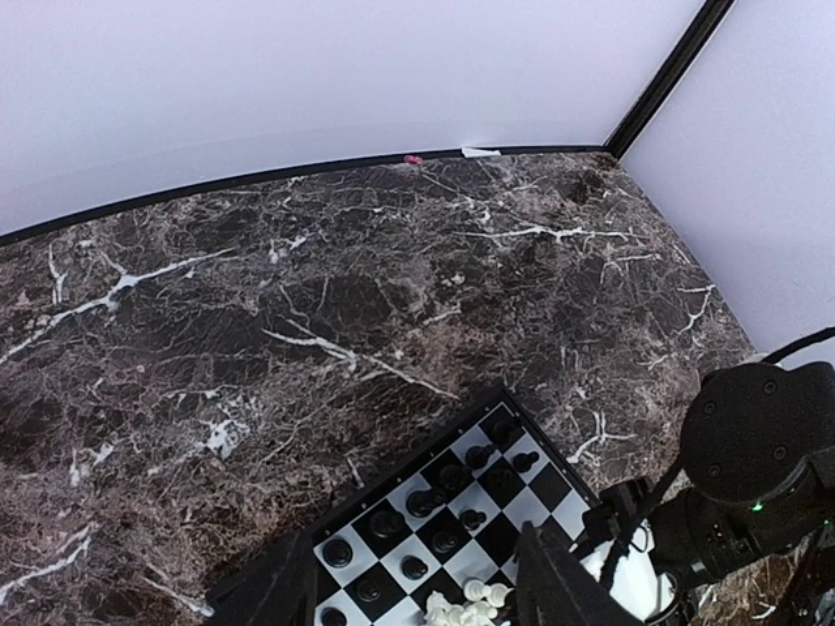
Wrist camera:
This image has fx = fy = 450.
forward fingertip travel left to the black rows near 446,537 - 5.4 in
fingertip-to-black rows near 446,537 lateral offset - right by 1.0 in
